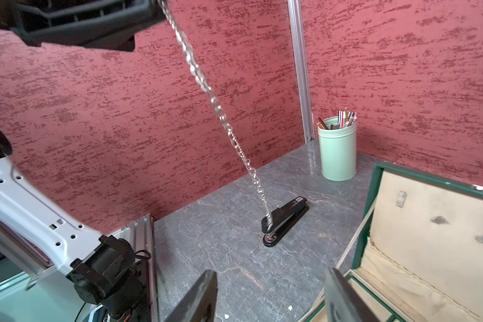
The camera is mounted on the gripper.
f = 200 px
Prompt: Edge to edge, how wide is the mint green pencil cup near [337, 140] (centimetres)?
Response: 9.9

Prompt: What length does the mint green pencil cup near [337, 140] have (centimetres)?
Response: 15.2

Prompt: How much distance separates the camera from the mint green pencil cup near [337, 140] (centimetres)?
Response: 53.8

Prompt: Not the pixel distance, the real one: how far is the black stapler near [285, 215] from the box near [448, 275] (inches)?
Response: 11.6

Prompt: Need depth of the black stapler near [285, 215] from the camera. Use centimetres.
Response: 47.0

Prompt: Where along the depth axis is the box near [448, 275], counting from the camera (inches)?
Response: 9.1

